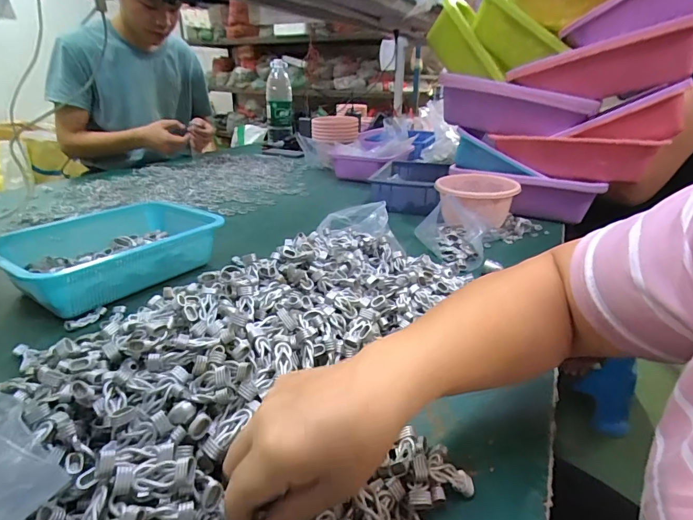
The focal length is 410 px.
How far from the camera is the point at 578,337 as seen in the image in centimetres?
31.3

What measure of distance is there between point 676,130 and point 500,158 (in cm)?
27.0

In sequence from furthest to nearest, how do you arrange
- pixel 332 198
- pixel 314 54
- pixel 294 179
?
pixel 314 54
pixel 294 179
pixel 332 198

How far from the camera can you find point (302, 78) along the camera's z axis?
8.698 ft

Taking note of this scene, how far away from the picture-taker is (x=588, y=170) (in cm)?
73.8

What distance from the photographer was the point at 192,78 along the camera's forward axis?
57.93 inches

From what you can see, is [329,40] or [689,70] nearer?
[689,70]

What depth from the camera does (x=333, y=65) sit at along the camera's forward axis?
2.489 meters

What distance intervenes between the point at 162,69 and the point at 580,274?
1.492 metres

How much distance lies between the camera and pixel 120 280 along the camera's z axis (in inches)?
20.13

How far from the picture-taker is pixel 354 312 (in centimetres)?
40.7

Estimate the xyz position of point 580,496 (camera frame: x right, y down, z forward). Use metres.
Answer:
(0.252, 0.254, 0.441)

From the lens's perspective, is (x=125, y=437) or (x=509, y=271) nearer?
(x=125, y=437)

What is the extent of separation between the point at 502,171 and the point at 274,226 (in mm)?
466

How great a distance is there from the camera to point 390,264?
52.9 cm

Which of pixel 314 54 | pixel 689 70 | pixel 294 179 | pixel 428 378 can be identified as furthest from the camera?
pixel 314 54

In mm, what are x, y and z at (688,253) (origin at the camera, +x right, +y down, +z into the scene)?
(189, -4, 228)

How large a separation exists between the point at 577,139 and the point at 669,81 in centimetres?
14.3

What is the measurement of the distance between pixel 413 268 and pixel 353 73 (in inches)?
89.69

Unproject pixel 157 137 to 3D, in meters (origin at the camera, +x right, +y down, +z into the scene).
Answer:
(-0.572, -0.370, 1.225)

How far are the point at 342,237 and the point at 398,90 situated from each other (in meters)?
1.321

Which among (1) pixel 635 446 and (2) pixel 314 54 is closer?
(1) pixel 635 446

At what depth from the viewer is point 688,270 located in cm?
22.8
